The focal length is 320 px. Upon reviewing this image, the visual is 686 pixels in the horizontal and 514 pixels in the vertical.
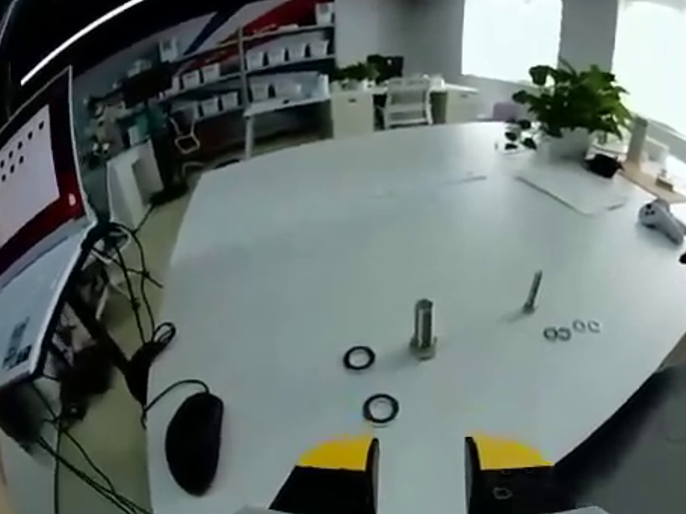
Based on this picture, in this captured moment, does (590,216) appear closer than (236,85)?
Yes

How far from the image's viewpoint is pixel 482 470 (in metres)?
0.07

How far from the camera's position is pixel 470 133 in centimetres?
110.8

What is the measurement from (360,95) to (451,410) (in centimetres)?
313.0

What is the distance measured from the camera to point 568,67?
29.51 inches

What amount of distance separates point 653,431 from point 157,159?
446.5cm

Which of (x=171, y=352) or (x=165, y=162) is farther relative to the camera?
(x=165, y=162)

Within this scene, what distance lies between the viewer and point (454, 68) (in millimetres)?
4171

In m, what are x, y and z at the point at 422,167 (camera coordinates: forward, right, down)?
(0.811, 0.202, -0.243)

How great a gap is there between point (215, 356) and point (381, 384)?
21.9 centimetres

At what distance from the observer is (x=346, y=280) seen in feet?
1.51

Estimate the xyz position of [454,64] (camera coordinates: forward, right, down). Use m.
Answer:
(4.144, 1.522, -3.089)

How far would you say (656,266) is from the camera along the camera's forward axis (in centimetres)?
37.7

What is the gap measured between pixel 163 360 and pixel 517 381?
45.4 centimetres

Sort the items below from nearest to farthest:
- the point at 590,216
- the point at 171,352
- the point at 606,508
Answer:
the point at 606,508, the point at 171,352, the point at 590,216

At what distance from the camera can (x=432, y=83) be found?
3.17 m

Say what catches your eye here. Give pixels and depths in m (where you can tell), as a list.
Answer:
- white table (322, 232): 0.587 m
- monitor (20, 179)
- black mouse (195, 440): 0.260 m

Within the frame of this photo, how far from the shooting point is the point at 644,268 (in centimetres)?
38.0
